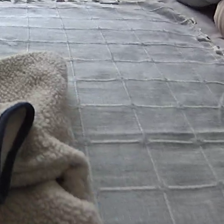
I need the actual distance from the bedspread @ column 172, row 100 to the dark-edged cuff @ column 12, row 151, not the on-screen one. Answer in m.

0.265 m

Quick check: how far is the spot at column 10, row 205 from the spot at column 59, row 186 (m)?

0.044 m

Find the real distance, not the image one, between the spot at column 97, row 217 and the spot at column 117, row 97. Answer in m.

0.223 m

